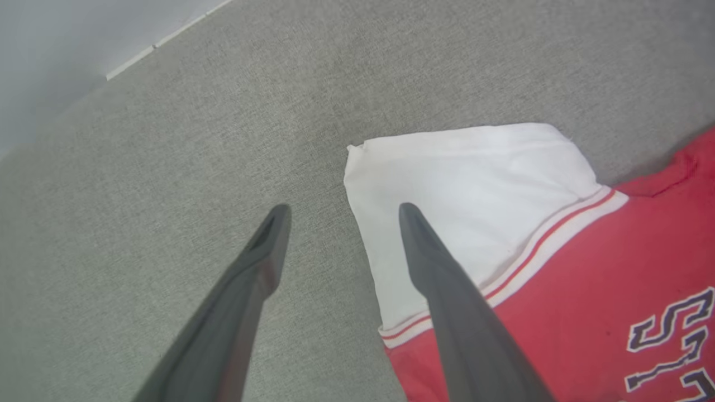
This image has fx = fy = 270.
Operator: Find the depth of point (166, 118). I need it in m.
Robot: 0.191 m
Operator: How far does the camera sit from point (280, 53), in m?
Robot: 0.188 m
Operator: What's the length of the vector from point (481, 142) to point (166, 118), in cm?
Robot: 21.7 cm
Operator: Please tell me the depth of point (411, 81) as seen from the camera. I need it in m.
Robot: 0.181 m
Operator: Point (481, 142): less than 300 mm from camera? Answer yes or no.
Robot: yes
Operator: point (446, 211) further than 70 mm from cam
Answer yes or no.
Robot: yes
